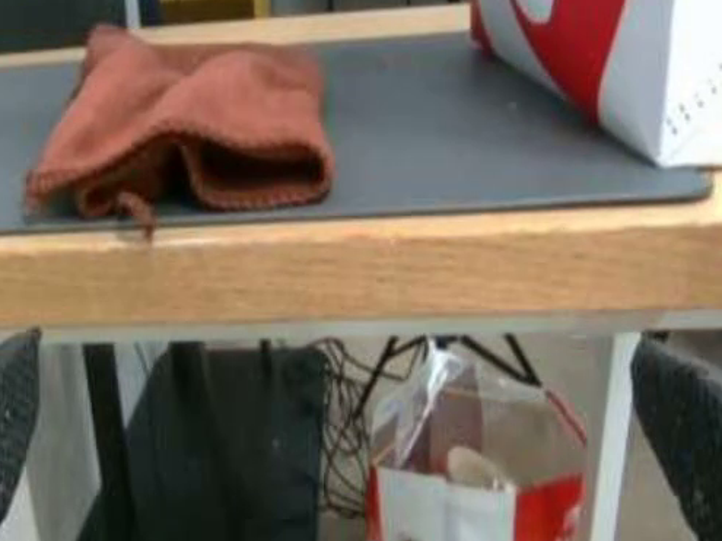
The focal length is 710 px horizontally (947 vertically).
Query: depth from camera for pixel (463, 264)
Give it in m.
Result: 0.228 m, roughly.
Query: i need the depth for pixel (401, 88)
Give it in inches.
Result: Its depth is about 15.9 in.
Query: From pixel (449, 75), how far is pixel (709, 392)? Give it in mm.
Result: Looks like 338 mm.
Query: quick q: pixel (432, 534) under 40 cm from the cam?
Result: Nope
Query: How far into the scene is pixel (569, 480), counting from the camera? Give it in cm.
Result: Depth: 96.9 cm.
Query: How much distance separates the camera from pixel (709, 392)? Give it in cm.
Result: It's roughly 10.7 cm from the lens.
